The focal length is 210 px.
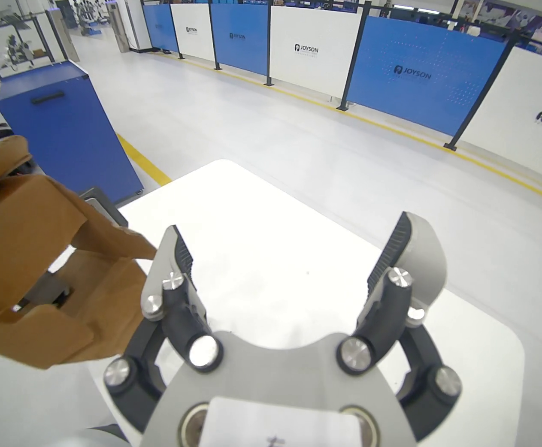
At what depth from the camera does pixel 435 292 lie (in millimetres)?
72

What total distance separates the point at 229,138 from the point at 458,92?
2.497 m

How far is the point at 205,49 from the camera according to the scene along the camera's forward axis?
159.52 inches

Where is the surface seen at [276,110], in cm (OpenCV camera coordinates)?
(10.2, -161.7, 281.0)

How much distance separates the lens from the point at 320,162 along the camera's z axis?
1.983 metres

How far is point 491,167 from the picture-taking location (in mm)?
2054

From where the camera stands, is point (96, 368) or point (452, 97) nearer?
point (96, 368)

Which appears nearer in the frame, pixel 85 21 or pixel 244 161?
pixel 244 161

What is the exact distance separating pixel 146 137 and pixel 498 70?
3.645 metres

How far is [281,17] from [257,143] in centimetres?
233.5

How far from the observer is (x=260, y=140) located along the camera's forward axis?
2243 mm

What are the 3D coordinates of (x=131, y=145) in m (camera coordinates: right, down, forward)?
(-1.484, -0.847, 2.138)

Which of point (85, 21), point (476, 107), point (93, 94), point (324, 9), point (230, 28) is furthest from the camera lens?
point (85, 21)

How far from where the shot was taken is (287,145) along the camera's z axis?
2.186m

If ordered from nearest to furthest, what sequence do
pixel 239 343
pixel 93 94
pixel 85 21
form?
pixel 239 343
pixel 93 94
pixel 85 21

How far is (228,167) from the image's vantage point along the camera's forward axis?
2.454 feet

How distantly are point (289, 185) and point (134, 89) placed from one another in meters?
3.467

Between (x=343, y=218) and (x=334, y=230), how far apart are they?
0.992m

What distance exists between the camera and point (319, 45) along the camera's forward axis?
267.3cm

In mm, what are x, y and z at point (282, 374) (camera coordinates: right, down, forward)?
(3, 39, 54)

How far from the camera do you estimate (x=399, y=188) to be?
175.4 centimetres

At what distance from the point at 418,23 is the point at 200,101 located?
9.243 feet
